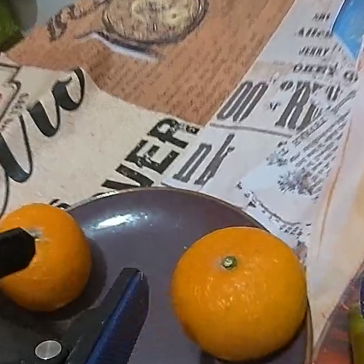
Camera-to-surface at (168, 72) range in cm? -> ~37.6 cm.
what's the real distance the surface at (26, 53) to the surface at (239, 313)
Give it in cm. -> ~43.2 cm.
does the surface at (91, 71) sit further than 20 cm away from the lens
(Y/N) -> Y.
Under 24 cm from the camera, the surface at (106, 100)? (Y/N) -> N.
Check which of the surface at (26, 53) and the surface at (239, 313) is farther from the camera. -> The surface at (26, 53).
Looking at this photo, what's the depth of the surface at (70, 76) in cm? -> ~35.7 cm.
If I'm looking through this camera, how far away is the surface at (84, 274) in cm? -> ~20.5 cm.
